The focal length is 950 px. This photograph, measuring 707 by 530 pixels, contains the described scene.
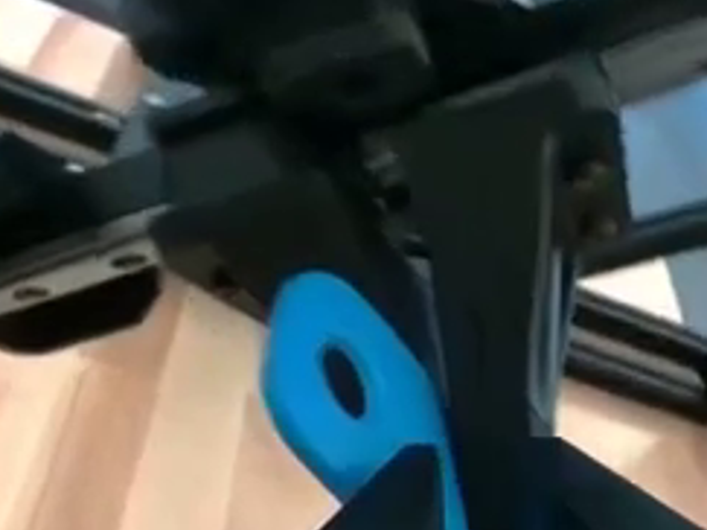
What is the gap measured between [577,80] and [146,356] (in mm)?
367

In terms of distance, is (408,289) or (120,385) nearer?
(408,289)

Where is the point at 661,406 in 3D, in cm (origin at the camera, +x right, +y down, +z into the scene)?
(20.8, 9.5, 62.4)

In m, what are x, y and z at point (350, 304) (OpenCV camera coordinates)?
(0.000, 0.005, 0.115)

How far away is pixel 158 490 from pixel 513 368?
32.9cm

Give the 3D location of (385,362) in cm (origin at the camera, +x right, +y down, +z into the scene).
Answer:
(0.4, 1.2, 11.5)

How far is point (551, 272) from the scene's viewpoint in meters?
0.131

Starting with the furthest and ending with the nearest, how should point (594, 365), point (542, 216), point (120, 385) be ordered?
point (594, 365)
point (120, 385)
point (542, 216)

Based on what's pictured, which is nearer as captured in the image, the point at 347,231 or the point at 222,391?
the point at 347,231

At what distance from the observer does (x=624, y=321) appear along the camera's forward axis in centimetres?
64.1

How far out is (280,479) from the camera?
452mm

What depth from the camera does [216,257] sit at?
0.487 feet

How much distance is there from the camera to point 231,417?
0.465 m

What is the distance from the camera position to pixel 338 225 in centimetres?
14.3

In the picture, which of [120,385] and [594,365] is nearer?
[120,385]

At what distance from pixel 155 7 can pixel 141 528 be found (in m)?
0.310

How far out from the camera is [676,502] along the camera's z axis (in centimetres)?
56.2

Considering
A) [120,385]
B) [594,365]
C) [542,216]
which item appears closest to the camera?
[542,216]

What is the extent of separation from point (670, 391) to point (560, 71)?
528mm

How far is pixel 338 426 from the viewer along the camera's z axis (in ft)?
0.330

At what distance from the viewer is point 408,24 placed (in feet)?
0.437

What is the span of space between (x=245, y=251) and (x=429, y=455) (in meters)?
0.058

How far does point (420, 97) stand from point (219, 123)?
1.26 inches
